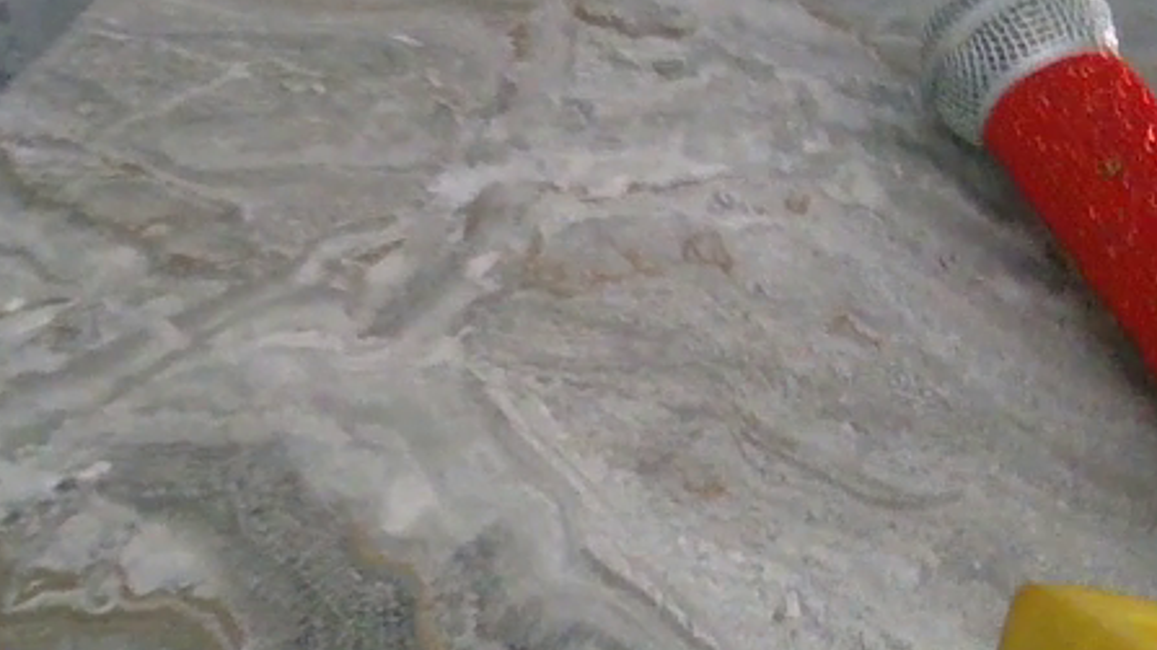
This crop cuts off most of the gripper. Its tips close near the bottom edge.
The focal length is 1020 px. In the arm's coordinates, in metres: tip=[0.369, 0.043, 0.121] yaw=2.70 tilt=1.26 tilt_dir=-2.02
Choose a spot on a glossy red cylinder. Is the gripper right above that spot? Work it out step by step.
Glossy red cylinder: pixel (1155, 226)
Going straight down, the gripper lands: below the image
Error right in the image ≈ 0.155 m
Error up in the image ≈ 0.132 m
Image right, in the arm's axes = (cos(yaw), sin(yaw)) = (cos(2.70), sin(2.70)) = (-0.904, 0.427)
Image up, in the arm's axes = (-sin(yaw), cos(yaw)) = (-0.427, -0.904)
Move = error right * image right + error up * image up = 0.155 * (-0.904, 0.427) + 0.132 * (-0.427, -0.904) = (-0.196, -0.053) m
Goal = tip + move = (0.369, 0.043) + (-0.196, -0.053) = (0.173, -0.010) m
Length of the move = sqrt((-0.196)^2 + (-0.053)^2) = 0.203 m
Lined up (within 0.02 m)? 0.203 >= 0.02, so no
